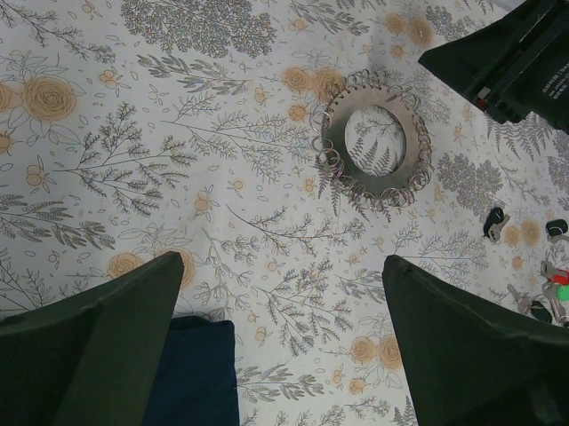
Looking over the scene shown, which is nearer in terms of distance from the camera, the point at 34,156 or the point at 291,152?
the point at 34,156

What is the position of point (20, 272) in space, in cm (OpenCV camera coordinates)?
(-21.6, 4.5, 27.6)

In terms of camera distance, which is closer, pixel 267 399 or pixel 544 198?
pixel 267 399

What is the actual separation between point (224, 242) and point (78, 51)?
0.714 feet

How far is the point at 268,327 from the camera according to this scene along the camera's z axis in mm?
346

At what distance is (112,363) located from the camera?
0.301 ft

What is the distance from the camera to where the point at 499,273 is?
468 millimetres

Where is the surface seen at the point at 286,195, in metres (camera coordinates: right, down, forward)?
(0.000, -0.024, 0.367)

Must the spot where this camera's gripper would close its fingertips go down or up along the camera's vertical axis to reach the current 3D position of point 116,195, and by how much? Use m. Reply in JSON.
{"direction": "up", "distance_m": 0.038}

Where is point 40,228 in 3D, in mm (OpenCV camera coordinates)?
(-205, 9, 284)

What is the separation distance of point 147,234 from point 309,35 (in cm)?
28.5

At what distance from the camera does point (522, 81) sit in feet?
0.90

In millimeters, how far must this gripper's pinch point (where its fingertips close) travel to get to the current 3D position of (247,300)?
205

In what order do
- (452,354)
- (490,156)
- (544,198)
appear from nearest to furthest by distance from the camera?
(452,354)
(490,156)
(544,198)

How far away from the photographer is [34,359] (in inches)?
2.50

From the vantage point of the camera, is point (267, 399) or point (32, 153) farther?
point (267, 399)

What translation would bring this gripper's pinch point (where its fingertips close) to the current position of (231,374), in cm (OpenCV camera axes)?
(-4.5, 12.0, 15.6)

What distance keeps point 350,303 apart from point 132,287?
311 millimetres

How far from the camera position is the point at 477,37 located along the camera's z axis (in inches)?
11.84

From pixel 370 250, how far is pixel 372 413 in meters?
0.18

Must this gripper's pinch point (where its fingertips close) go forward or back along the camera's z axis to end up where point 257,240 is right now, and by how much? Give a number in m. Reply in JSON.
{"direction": "forward", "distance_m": 0.201}

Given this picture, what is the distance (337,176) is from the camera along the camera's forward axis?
390 millimetres

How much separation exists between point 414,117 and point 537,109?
0.17 m

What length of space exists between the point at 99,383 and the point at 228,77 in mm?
329

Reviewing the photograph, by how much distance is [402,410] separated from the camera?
15.47 inches

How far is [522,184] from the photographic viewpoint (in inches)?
19.80

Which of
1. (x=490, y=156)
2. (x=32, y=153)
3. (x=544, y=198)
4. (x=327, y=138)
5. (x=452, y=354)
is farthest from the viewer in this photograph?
(x=544, y=198)
